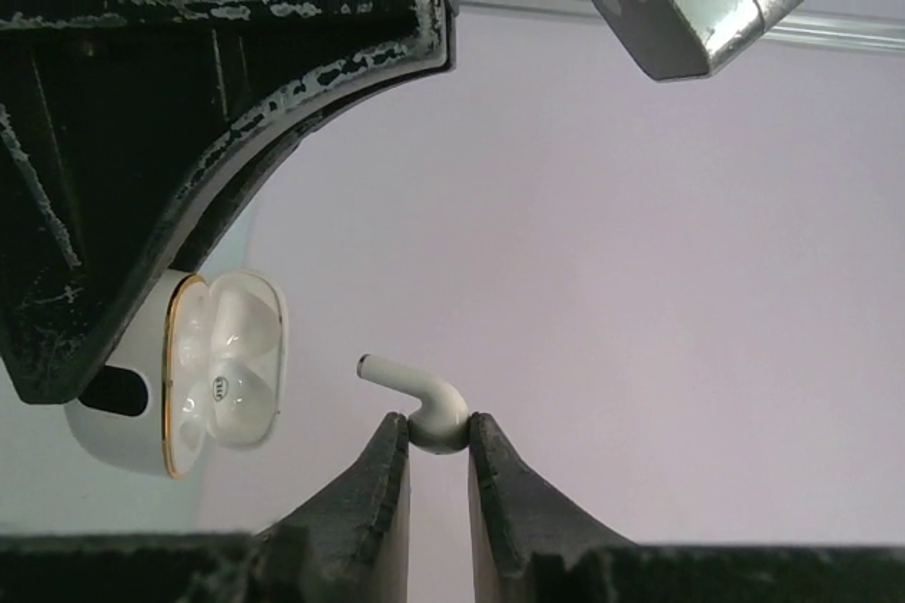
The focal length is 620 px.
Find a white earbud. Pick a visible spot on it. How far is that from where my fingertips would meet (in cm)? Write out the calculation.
Where the fingertips would meet: pixel (438, 421), depth ≈ 14.9 cm
White earbud: pixel (442, 416), depth ≈ 14.2 cm
Forward = object depth − fingertip depth = 14.2 − 14.9 = -0.7 cm
Right of the fingertips ≈ 0.1 cm
Down from the fingertips ≈ -0.2 cm
Total distance = √(forward² + right² + down²) = √((-0.7)² + 0.1² + (-0.2)²) = 0.7 cm
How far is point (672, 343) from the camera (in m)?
0.77
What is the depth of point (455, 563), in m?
0.74
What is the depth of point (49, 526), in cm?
48.4
